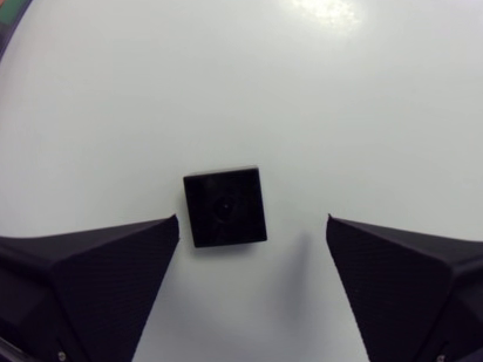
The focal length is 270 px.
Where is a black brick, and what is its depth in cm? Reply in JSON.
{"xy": [225, 207], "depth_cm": 11.0}
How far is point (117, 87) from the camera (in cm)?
12.8
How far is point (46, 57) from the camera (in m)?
0.127
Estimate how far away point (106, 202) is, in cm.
13.0
